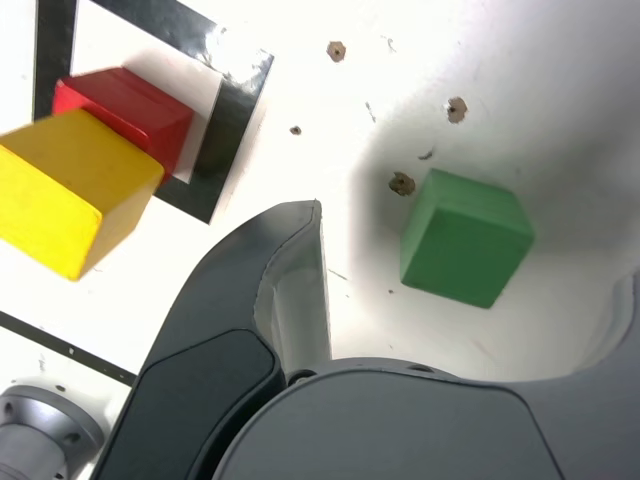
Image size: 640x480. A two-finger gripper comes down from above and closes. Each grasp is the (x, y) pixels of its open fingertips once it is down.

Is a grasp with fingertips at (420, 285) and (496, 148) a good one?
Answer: Yes

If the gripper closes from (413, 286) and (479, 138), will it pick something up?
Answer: Yes

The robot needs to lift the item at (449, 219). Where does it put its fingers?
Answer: [[402, 286], [480, 132]]

